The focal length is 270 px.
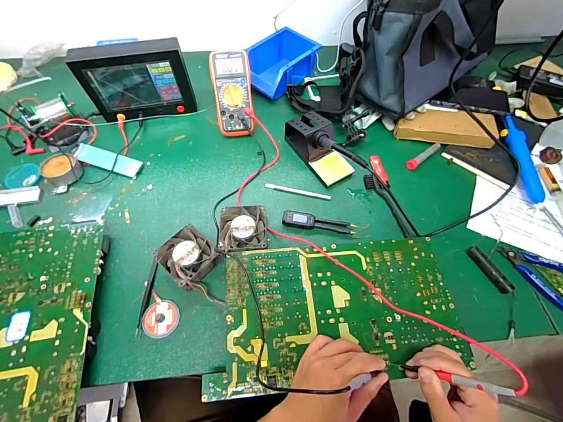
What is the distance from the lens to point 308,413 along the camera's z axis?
29.8 cm

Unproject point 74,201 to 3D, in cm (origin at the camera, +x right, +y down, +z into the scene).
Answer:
(-40.4, -1.8, 53.4)

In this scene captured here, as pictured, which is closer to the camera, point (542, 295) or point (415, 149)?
point (542, 295)

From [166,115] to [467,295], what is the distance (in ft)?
2.357

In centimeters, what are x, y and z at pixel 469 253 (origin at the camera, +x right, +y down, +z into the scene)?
(33.5, 7.5, 48.6)

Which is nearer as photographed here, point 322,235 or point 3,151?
point 322,235

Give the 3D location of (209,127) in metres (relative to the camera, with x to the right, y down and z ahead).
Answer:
(-0.167, -0.194, 0.634)

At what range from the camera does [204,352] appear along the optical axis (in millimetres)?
406

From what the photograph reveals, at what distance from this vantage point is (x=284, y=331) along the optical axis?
0.389 meters

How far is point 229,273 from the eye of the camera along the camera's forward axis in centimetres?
42.6

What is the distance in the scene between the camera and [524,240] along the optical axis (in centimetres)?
50.3

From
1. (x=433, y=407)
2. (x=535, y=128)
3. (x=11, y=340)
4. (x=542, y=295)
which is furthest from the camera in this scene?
(x=535, y=128)

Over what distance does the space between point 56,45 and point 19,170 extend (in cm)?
39.0

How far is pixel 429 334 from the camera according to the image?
0.395 metres

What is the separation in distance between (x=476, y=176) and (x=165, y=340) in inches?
26.11

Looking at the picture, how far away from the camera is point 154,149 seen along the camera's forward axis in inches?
23.66

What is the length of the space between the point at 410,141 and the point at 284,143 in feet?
0.942

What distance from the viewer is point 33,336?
0.381 metres

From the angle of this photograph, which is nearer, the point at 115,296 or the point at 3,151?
the point at 115,296

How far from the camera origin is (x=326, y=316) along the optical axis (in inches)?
15.74

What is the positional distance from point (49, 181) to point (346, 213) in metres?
0.591

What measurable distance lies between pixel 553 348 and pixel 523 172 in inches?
41.05

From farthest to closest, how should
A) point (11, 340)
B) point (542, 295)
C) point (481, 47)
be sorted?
point (481, 47)
point (542, 295)
point (11, 340)
